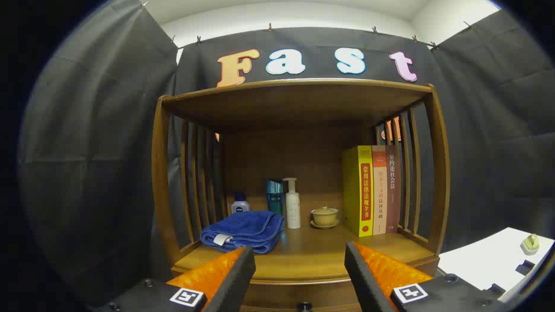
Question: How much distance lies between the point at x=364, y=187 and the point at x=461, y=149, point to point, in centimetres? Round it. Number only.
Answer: 87

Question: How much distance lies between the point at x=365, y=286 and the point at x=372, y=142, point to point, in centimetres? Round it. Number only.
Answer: 67

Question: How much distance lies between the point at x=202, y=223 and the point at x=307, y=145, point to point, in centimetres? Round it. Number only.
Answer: 45

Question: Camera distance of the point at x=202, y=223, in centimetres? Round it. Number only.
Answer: 49

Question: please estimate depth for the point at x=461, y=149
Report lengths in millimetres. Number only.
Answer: 741

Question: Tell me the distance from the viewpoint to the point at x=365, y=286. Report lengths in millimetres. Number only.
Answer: 70

